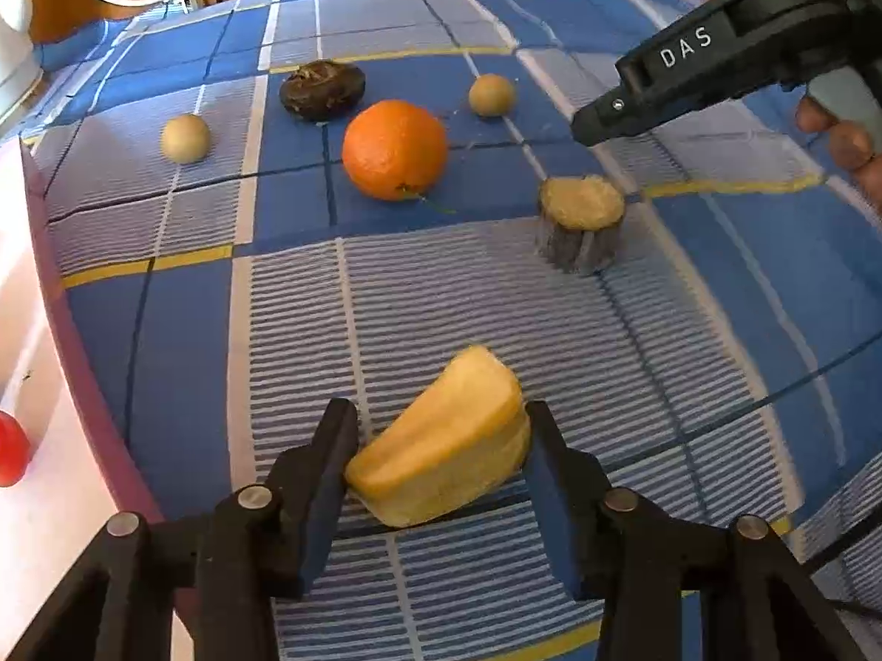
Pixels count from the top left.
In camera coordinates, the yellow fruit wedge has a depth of 9.1cm.
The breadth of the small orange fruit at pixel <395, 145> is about 4.1cm.
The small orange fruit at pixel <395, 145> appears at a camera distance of 16.1cm.
